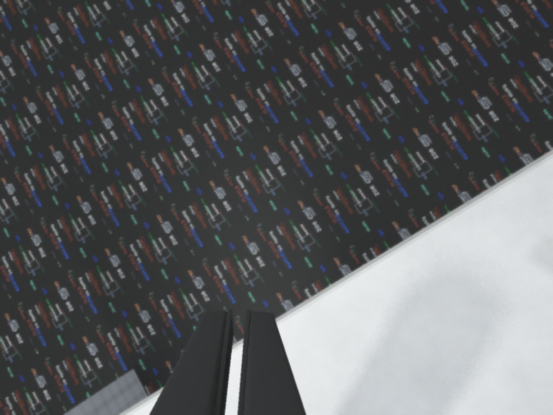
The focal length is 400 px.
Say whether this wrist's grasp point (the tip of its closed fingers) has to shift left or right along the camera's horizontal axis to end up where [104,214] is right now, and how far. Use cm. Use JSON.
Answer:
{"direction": "left", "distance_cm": 53.6}

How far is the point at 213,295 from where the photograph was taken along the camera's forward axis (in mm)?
1197

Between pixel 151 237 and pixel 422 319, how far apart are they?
42.72 inches

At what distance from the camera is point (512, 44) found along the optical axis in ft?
3.75

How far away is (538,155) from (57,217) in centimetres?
146.6

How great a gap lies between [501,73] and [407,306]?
1131 mm

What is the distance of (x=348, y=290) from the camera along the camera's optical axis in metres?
0.28

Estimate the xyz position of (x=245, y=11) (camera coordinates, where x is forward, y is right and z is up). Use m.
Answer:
(1.259, -0.099, 0.624)

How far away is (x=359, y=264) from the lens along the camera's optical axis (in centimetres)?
114.9

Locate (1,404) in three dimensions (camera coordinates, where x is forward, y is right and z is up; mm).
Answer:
(1256, -871, -625)

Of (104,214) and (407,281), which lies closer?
(407,281)

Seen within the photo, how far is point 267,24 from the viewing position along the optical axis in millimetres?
1245

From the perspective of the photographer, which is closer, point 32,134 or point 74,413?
point 74,413

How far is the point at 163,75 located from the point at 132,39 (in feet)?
0.55

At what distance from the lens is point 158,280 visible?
1.22m

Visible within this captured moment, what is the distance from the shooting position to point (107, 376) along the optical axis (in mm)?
1219

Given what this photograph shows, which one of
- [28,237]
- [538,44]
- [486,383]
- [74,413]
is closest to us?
[486,383]

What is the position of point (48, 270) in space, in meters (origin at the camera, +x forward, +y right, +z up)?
(1.273, -0.732, -0.204)

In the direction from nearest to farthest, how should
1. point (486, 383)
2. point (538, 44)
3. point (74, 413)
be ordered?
point (486, 383), point (74, 413), point (538, 44)

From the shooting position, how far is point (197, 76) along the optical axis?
1.26m

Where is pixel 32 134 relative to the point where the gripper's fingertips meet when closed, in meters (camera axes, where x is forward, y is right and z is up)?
(1.195, -0.801, 0.278)

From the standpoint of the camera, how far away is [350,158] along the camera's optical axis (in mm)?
1177

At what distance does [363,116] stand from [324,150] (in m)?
0.15

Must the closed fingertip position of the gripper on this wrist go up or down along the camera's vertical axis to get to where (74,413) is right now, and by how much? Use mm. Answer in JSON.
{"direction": "down", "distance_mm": 443}

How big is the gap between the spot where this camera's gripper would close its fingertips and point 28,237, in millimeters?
1415

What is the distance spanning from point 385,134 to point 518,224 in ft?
3.10
